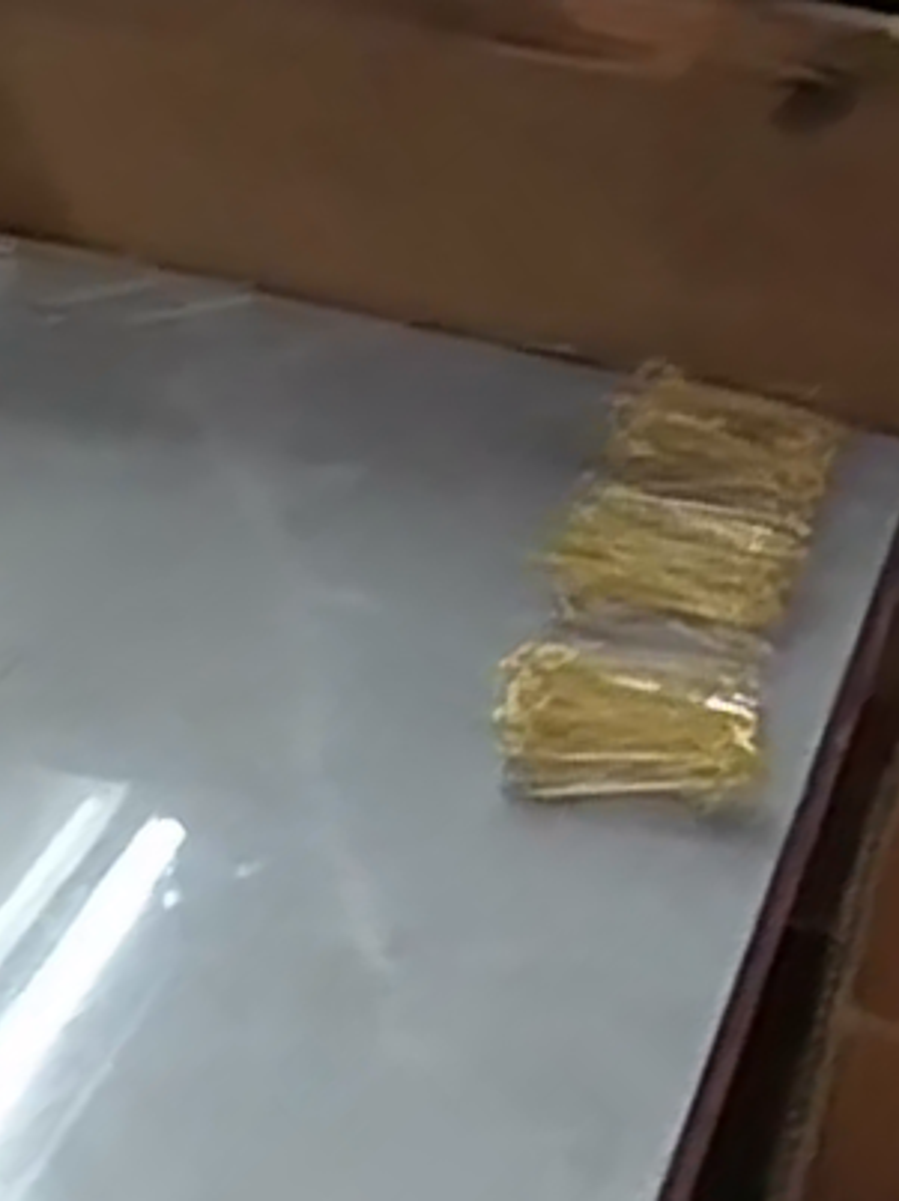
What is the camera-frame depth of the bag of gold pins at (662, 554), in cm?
60.6
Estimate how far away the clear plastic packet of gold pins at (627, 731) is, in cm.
55.6
